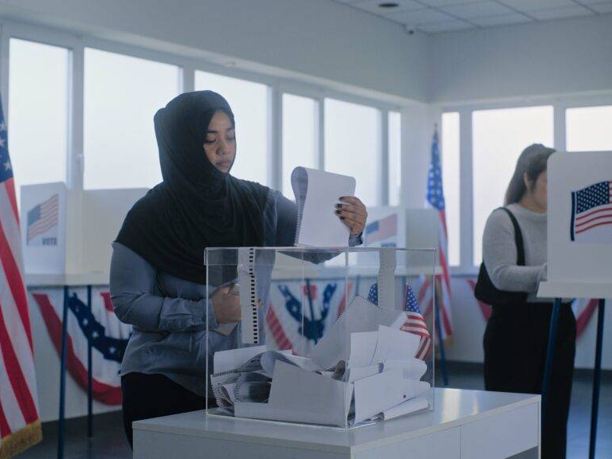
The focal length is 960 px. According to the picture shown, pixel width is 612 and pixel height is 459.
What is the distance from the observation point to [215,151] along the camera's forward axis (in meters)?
2.01

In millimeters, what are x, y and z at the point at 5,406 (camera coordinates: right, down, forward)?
(-1286, 760, 4083)

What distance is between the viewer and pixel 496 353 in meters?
3.36

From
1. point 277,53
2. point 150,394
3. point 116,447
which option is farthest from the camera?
point 277,53

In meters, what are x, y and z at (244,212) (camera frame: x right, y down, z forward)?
(-0.13, -0.04, 2.08)

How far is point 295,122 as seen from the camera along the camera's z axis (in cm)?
779

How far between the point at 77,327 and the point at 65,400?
445 millimetres

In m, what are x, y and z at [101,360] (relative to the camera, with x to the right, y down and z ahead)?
(-1.24, 0.79, 5.79)

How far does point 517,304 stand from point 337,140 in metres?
5.13

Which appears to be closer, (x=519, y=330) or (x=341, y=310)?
(x=341, y=310)

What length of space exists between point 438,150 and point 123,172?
340 centimetres

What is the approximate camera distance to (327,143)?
26.9 feet

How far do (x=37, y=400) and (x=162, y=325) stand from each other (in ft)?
8.43

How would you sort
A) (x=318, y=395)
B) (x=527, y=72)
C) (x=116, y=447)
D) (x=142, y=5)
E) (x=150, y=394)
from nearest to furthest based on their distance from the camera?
(x=318, y=395), (x=150, y=394), (x=116, y=447), (x=142, y=5), (x=527, y=72)

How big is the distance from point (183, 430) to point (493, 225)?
202 centimetres

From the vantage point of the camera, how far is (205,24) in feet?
21.1

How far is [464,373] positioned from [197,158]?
269 inches

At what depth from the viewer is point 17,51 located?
5.52 metres

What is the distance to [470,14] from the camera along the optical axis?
8181 mm

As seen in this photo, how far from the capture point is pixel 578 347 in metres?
8.20

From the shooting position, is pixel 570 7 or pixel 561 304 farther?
pixel 570 7

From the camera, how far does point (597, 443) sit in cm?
513

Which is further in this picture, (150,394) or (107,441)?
(107,441)
